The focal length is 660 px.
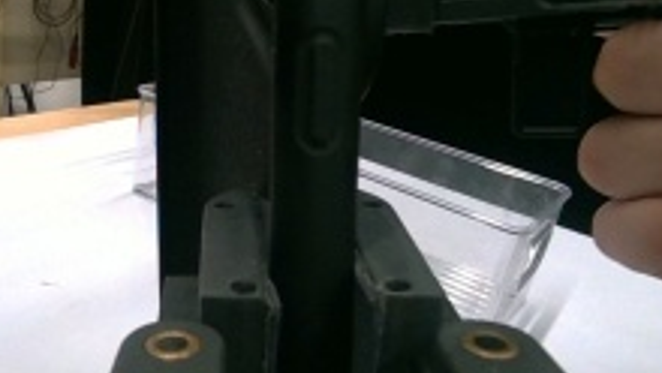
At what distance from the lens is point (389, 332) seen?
0.255 feet

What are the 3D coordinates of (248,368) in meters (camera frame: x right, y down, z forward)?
(-0.010, 0.022, 0.078)

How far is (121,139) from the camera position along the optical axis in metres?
0.53

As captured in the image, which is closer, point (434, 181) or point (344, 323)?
point (344, 323)

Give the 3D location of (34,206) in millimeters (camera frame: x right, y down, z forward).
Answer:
(-185, 12, 385)

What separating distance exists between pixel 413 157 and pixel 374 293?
34.9cm

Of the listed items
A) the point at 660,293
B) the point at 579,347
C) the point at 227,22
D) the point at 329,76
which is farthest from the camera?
the point at 660,293

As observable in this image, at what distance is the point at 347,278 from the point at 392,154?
1.137 ft

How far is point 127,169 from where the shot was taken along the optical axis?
47.4 cm

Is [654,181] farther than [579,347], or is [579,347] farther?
[579,347]

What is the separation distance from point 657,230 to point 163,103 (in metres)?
0.11

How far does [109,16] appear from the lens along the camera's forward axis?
1.44 metres

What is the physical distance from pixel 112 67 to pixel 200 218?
1.48 m

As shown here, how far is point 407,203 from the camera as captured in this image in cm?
35.9

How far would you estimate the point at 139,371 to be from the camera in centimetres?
6.4

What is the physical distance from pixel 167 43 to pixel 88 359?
0.20m

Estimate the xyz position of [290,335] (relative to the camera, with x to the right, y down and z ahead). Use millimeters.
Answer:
(-6, 20, 86)

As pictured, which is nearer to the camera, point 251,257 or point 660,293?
point 251,257

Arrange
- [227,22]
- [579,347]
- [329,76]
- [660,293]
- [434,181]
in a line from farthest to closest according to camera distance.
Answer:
[660,293] → [434,181] → [579,347] → [227,22] → [329,76]

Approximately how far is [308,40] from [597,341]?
360 millimetres

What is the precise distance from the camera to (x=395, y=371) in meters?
0.08

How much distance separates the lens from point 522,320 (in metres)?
0.39

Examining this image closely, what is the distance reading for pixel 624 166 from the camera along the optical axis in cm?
16.1
